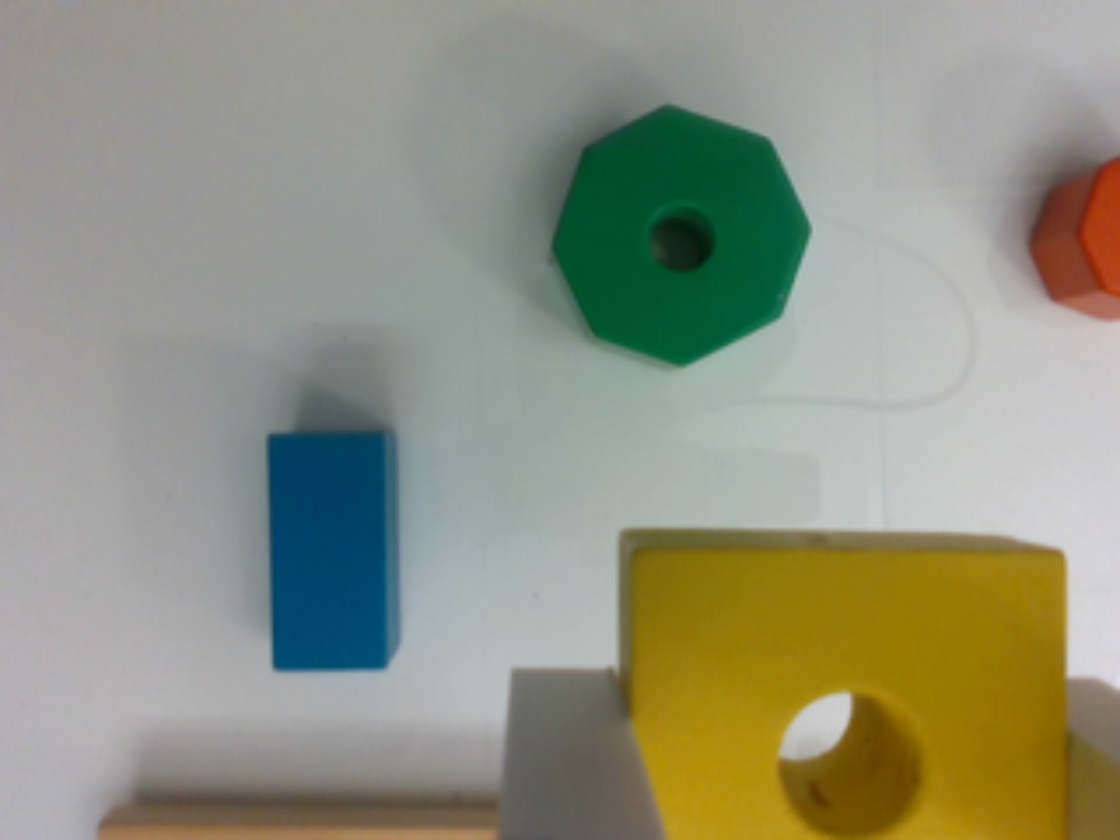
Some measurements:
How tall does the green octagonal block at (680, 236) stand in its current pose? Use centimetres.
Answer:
around 3 centimetres
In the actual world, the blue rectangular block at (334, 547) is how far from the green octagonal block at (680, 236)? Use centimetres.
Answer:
around 12 centimetres
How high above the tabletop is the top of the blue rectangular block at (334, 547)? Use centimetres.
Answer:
around 3 centimetres
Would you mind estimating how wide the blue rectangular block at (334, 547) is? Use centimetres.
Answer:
around 3 centimetres
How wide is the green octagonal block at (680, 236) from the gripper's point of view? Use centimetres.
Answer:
around 6 centimetres
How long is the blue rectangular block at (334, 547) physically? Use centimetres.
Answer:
around 6 centimetres
